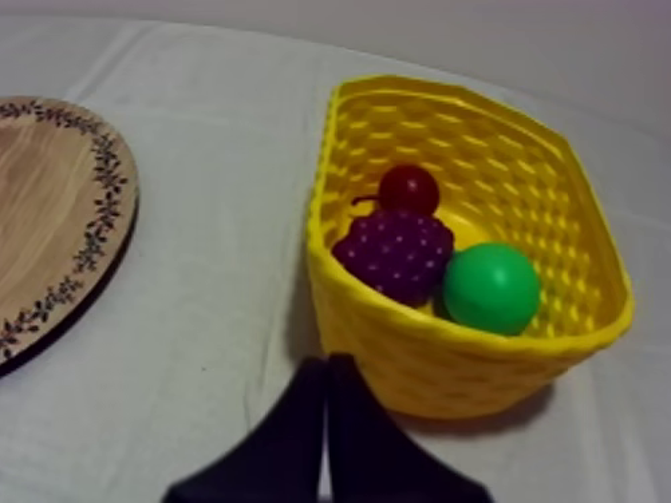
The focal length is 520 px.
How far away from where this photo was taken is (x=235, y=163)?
42.1 cm

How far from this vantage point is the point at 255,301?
331mm

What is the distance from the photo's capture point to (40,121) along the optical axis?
402mm

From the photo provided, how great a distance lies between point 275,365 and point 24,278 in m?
0.175

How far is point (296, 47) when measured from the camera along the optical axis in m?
0.592

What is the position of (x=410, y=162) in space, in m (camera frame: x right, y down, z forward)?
(0.059, -0.071, 0.406)

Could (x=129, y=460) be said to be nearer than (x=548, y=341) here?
No

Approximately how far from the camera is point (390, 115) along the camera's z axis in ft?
1.232

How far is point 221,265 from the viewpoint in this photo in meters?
0.345

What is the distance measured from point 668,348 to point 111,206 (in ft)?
1.508

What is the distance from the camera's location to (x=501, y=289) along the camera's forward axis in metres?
0.312

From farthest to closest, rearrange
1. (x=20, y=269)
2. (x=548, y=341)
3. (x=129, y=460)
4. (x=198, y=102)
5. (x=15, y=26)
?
(x=15, y=26), (x=198, y=102), (x=20, y=269), (x=129, y=460), (x=548, y=341)

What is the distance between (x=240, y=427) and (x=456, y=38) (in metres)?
0.533

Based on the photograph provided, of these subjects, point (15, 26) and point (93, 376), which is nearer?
point (93, 376)

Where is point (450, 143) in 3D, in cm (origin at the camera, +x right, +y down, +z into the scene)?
(9.0, -8.4, 39.4)

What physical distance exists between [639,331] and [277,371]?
0.987 feet

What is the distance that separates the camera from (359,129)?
373 millimetres

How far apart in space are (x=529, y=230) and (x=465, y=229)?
58 millimetres

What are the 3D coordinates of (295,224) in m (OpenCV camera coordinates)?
(-0.030, -0.020, 0.385)

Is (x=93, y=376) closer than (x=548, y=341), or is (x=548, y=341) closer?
(x=548, y=341)

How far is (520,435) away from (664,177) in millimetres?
478

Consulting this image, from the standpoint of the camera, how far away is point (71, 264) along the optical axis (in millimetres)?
307

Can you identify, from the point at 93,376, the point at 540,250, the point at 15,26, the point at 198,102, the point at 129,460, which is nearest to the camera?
the point at 129,460
